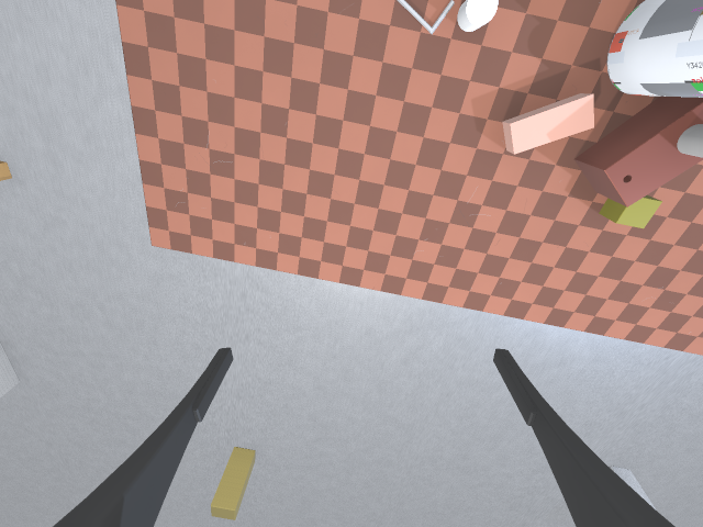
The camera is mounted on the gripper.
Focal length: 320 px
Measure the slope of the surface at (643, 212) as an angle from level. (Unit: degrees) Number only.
0
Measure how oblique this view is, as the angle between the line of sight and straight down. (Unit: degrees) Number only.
29
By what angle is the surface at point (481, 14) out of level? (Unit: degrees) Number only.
0
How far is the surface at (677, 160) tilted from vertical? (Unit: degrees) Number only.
90
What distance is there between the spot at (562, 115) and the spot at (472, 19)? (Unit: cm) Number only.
10.4
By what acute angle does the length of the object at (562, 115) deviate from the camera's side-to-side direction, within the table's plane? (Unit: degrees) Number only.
21
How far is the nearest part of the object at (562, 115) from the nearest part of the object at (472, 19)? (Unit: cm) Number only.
7.3
